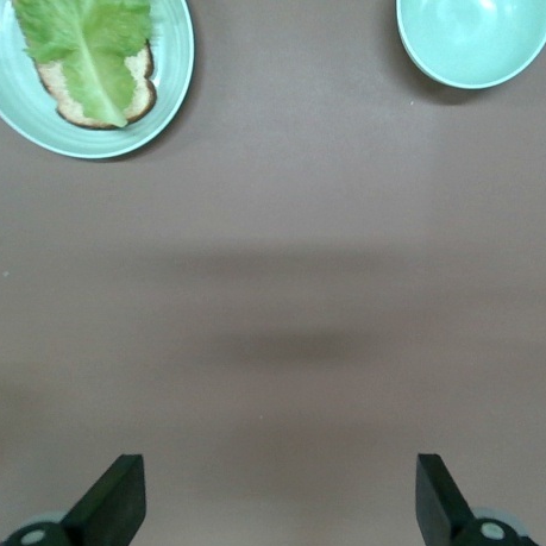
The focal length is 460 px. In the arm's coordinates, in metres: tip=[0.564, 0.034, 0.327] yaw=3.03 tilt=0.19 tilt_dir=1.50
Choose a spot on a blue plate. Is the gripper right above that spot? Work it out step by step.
Blue plate: pixel (4, 74)
Going straight down, the gripper lands at: (297, 264)
Gap right in the image: about -0.258 m
Gap up in the image: about 0.186 m
Image right, in the arm's axes = (cos(yaw), sin(yaw)) = (cos(3.03), sin(3.03)) = (-0.994, 0.111)
Image up, in the arm's axes = (-sin(yaw), cos(yaw)) = (-0.111, -0.994)
Move = gap right * image right + gap up * image up = -0.258 * (-0.994, 0.111) + 0.186 * (-0.111, -0.994) = (0.236, -0.214) m
Goal = tip + move = (0.564, 0.034) + (0.236, -0.214) = (0.800, -0.180) m
Length of the move = sqrt(0.236^2 + (-0.214)^2) = 0.319 m
Lined up (within 0.02 m)? 0.319 >= 0.02, so no
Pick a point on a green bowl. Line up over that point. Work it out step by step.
Green bowl: pixel (471, 44)
Going straight down, the gripper lands at: (297, 264)
Gap right in the image: about 0.165 m
Gap up in the image: about 0.203 m
Image right, in the arm's axes = (cos(yaw), sin(yaw)) = (cos(3.03), sin(3.03)) = (-0.994, 0.111)
Image up, in the arm's axes = (-sin(yaw), cos(yaw)) = (-0.111, -0.994)
Move = gap right * image right + gap up * image up = 0.165 * (-0.994, 0.111) + 0.203 * (-0.111, -0.994) = (-0.187, -0.183) m
Goal = tip + move = (0.564, 0.034) + (-0.187, -0.183) = (0.377, -0.149) m
Length of the move = sqrt((-0.187)^2 + (-0.183)^2) = 0.262 m
Lined up before the move (within 0.02 m)? 0.262 >= 0.02, so no
